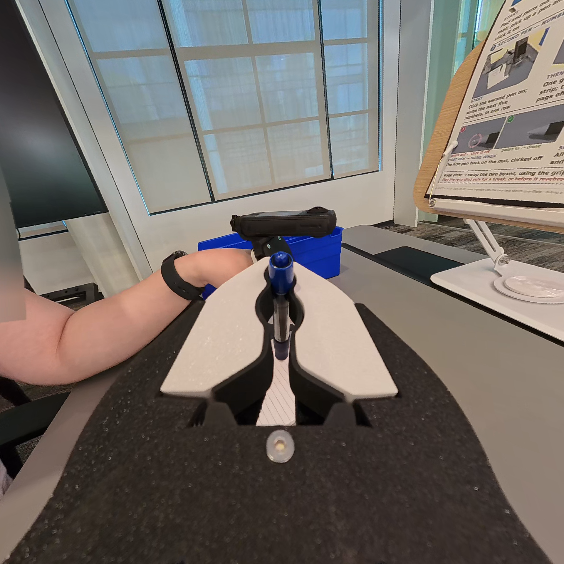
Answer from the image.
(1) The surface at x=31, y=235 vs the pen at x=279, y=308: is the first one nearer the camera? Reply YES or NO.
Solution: NO
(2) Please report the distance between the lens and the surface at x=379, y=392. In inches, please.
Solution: about 2.5 in
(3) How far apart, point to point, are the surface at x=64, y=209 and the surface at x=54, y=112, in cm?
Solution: about 46.6 cm
